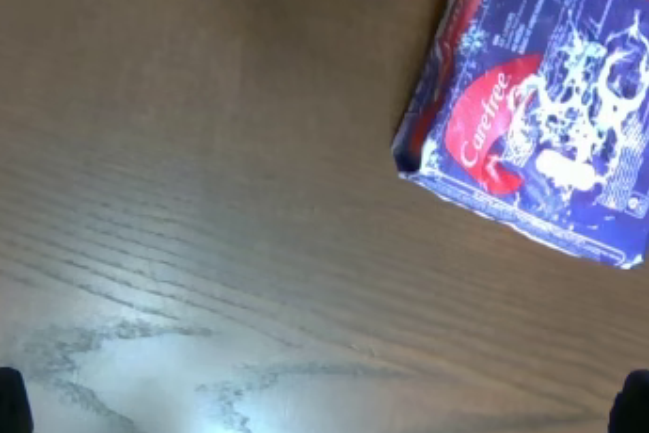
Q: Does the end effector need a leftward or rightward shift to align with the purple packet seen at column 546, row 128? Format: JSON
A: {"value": "right"}
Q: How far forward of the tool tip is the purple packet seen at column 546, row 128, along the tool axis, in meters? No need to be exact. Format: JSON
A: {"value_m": 0.17}
